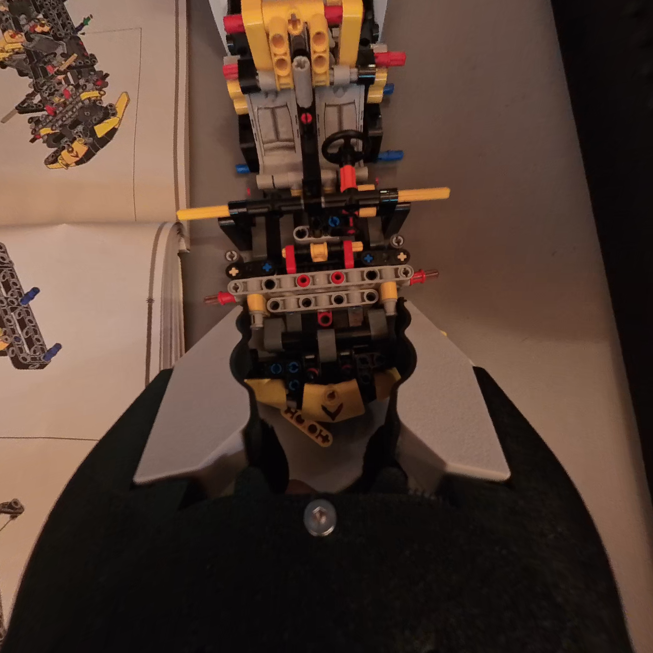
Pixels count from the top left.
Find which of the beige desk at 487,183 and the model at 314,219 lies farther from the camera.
the beige desk
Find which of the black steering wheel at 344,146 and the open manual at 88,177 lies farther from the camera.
the open manual
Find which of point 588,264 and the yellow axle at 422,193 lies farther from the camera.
point 588,264
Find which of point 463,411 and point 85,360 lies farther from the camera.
point 85,360
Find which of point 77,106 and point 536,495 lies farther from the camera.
point 77,106
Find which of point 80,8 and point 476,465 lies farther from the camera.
point 80,8
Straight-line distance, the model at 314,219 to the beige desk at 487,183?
114 mm
